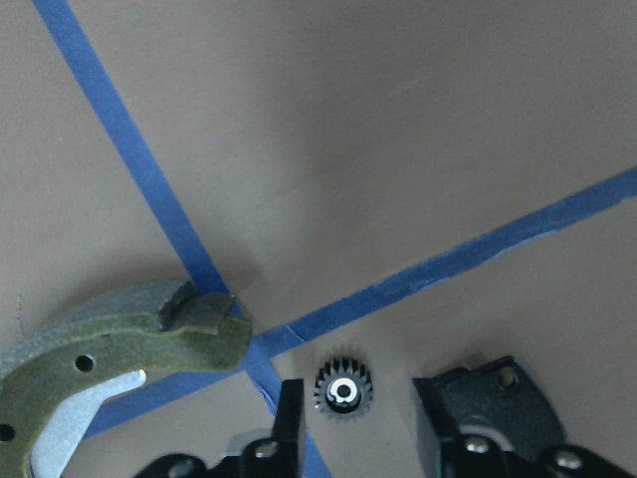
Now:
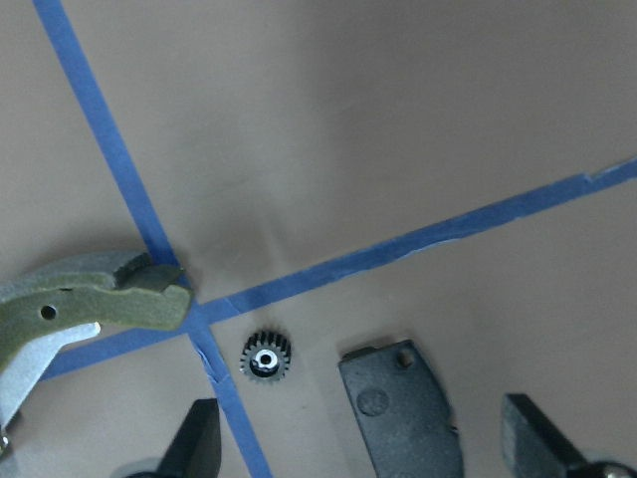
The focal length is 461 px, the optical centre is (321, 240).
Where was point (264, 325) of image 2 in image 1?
[334, 352]
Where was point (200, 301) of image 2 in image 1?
[257, 331]
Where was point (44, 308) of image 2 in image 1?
[79, 358]
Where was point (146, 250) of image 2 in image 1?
[189, 277]
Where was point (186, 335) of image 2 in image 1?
[244, 372]
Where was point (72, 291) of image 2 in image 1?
[110, 336]
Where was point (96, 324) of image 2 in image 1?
[140, 371]
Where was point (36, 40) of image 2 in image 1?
[40, 45]
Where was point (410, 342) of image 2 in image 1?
[511, 358]
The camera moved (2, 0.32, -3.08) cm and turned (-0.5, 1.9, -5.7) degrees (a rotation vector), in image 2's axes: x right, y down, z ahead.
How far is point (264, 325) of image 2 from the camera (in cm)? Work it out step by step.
Same point in image 1: (334, 352)
Lens distortion: small
Corrected for the turn = (334, 352) rotated by (0.5, -1.9, 5.7) degrees = (308, 348)
Parallax in x = 308 - 264 = 44 px
Pixels from centre = 308 - 321 = -13 px
Depth = (focal length · move right - pixels from centre · move ahead) / parallax = (461 · 2 - (-13) · (-3.08)) / 44 = (922 - 40.04) / 44 = 881.96 / 44 = 20.0 cm
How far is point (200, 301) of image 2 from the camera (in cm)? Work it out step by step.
Same point in image 1: (257, 331)
Lens distortion: small
Corrected for the turn = (257, 331) rotated by (0.5, -1.9, 5.7) degrees = (233, 320)
Parallax in x = 233 - 200 = 33 px
Pixels from centre = 233 - 321 = -88 px
Depth = (focal length · move right - pixels from centre · move ahead) / parallax = (461 · 2 - (-88) · (-3.08)) / 33 = (922 - 271.04) / 33 = 650.96 / 33 = 19.7 cm
